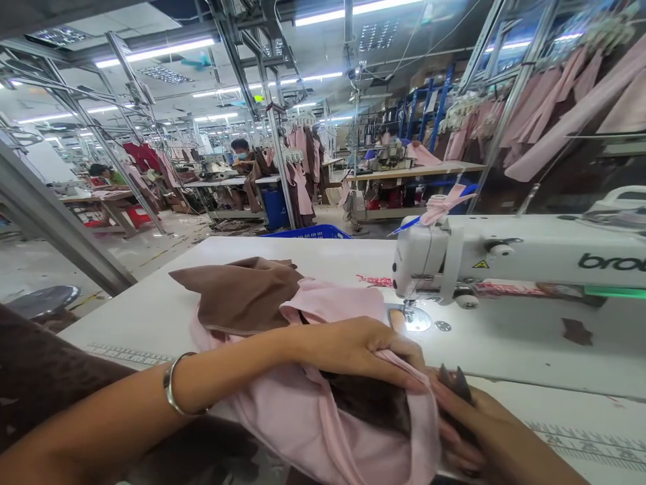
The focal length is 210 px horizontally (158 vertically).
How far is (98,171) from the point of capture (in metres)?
2.277

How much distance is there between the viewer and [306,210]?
89.31 inches

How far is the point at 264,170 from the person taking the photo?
6.837 ft

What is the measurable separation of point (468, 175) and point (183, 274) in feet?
7.398

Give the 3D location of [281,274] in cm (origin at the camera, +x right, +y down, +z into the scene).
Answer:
(-7.5, 7.5, 37.0)

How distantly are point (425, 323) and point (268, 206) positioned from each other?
213.3 centimetres

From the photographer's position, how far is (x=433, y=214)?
0.784 ft

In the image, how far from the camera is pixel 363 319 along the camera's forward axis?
0.705ft

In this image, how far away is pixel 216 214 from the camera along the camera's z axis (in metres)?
2.487

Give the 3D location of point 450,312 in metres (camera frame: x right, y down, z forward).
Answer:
(0.210, 0.153, 0.371)

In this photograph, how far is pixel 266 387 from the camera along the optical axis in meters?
0.226

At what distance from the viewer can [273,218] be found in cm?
236.9

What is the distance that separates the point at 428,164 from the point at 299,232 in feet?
4.435

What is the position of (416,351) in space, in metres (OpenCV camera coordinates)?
(0.082, 0.128, 0.195)

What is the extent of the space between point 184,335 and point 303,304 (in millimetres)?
272

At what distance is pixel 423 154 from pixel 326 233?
3.991 feet

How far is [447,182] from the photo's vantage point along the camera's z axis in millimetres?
1904
